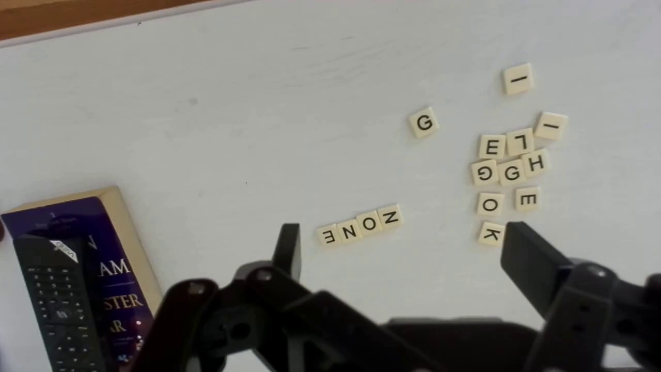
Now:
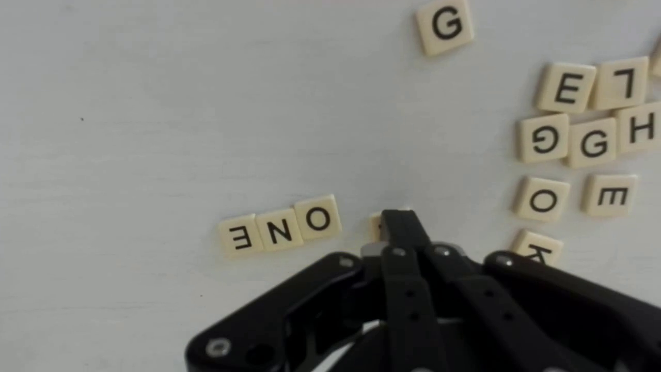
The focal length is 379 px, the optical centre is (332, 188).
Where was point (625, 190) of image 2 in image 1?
[534, 195]
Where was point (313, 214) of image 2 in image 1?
[366, 221]
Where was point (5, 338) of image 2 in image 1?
hidden
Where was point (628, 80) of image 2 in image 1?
[523, 140]
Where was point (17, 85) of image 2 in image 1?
[217, 170]
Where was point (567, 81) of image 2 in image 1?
[490, 144]
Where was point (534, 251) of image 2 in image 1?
[490, 232]
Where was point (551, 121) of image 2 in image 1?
[486, 163]
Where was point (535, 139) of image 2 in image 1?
[479, 173]
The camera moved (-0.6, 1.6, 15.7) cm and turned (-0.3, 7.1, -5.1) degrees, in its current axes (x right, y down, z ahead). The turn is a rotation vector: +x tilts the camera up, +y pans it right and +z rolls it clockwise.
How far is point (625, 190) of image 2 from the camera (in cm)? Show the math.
In image 1: (534, 195)
Lens distortion: small
With the camera's turn undone = (534, 195) rotated by (0.3, -7.1, 5.1) degrees = (476, 208)
Disparity in x = 476 - 625 = -149 px
Pixels from centre = 476 - 332 = 144 px
Depth = (focal length * move right - pixels from centre * move ahead) / disparity = (379 * (-0.6) - 144 * 15.7) / (-149) = (-227.4 - 2260.8) / (-149) = -2488.2 / (-149) = 16.7 cm
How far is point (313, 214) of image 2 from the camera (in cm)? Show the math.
In image 1: (366, 221)
Lens distortion: small
With the camera's turn undone = (366, 221) rotated by (0.3, -7.1, 5.1) degrees = (316, 220)
Disparity in y = 220 - 214 = 6 px, too small to triangulate
Depth by eye ≈ 17.8 cm
